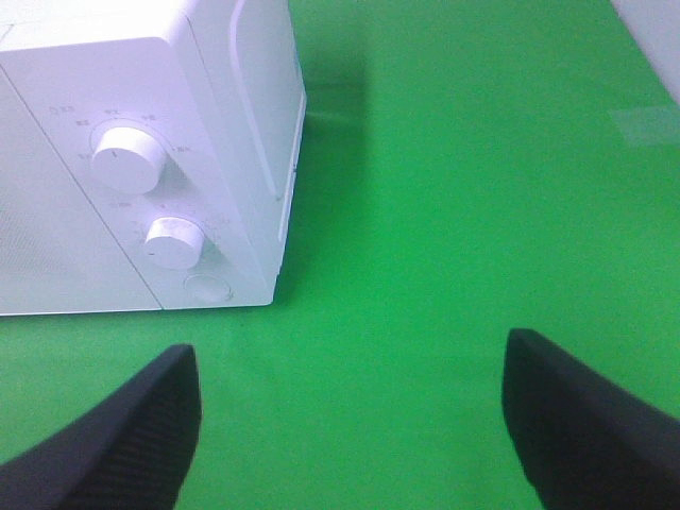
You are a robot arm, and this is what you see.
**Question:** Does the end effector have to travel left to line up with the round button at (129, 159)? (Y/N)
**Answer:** Y.

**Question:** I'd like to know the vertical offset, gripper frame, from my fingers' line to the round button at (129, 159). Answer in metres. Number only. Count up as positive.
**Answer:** 0.007

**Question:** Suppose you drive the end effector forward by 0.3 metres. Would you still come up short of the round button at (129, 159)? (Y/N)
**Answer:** N.

